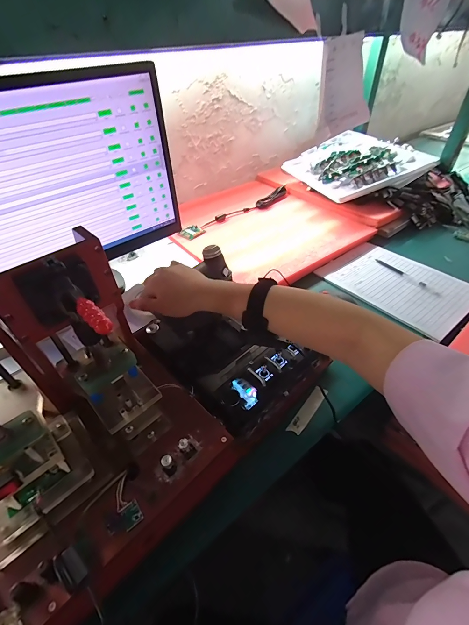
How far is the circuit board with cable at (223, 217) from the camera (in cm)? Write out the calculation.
Edge pixels: (181, 237), (287, 191)
Actual size ≈ 34.4 cm
Apparent size = √((287 - 181)² + (237 - 191)²) = 116 px
Focal length ≈ 300 px
Distance from the camera = focal length · actual size / apparent size = 300 · 34.4 / 116 = 89.0 cm
